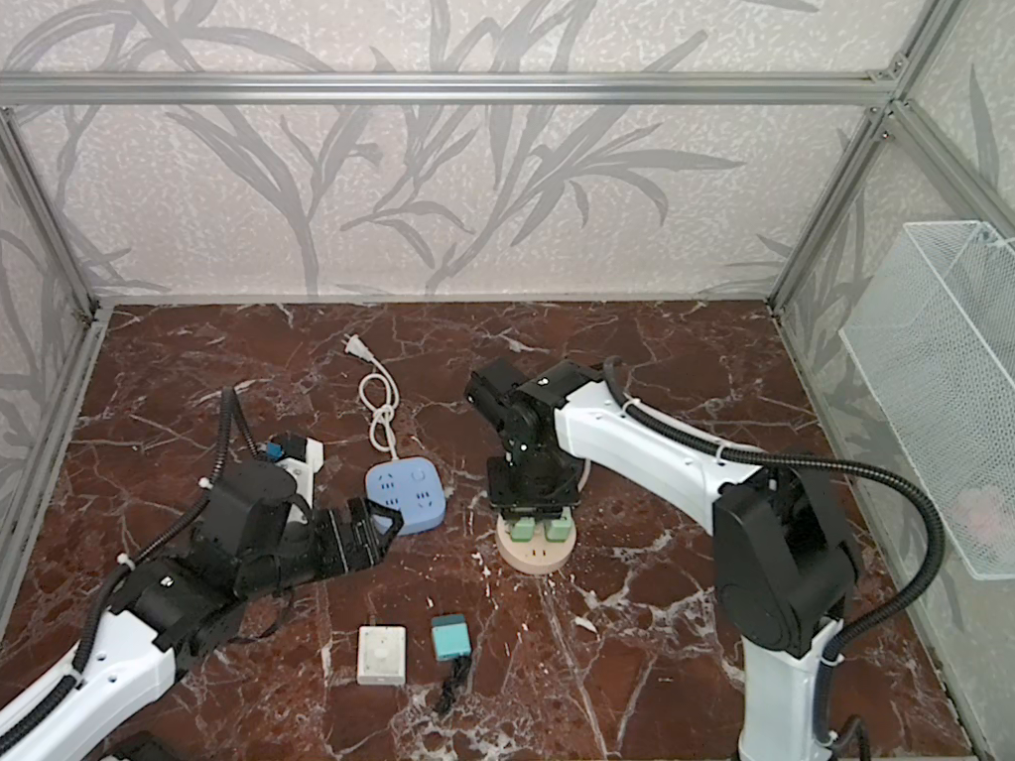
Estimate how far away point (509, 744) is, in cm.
80.3
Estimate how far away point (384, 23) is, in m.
0.925
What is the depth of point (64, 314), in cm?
123.9
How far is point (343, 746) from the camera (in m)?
0.804
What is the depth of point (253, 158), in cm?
107.4
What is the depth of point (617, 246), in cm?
121.2
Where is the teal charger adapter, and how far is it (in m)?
(449, 632), 0.869 m
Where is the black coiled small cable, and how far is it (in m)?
(462, 668), 0.841 m
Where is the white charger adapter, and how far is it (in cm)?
(382, 652), 84.0 cm
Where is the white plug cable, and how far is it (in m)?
(378, 393), 1.113 m
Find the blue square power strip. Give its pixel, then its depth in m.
(415, 487), 0.978 m
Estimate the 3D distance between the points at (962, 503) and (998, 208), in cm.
33.6
